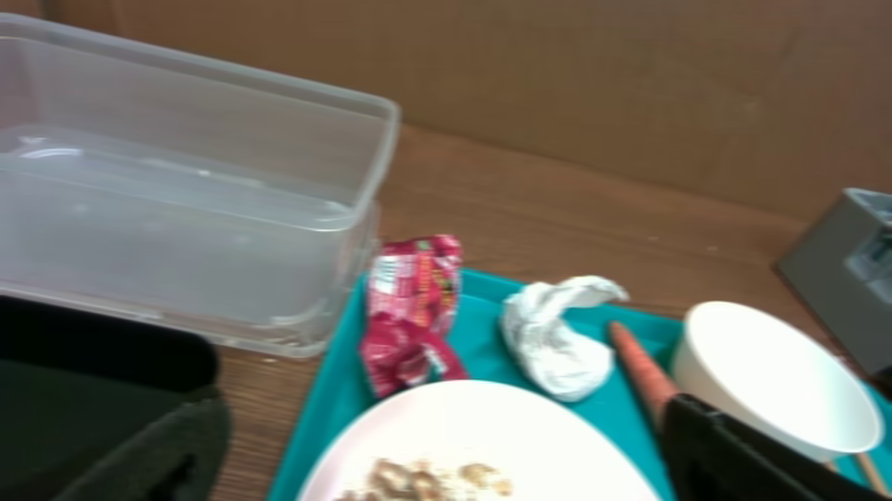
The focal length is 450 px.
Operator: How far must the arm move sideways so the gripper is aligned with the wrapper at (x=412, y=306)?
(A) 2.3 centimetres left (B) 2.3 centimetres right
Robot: A
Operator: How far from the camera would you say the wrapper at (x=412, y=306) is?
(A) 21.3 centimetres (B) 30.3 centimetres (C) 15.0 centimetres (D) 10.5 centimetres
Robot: B
